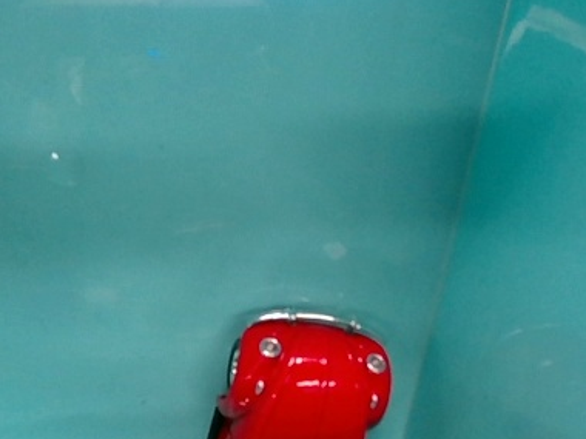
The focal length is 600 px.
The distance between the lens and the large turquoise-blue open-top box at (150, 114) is 0.151 m.
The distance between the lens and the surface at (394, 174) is 0.169 m.
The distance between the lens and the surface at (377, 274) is 0.179 m.
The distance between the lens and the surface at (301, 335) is 0.172 m.
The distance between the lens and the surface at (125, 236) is 0.162 m.
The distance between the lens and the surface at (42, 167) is 0.152 m.
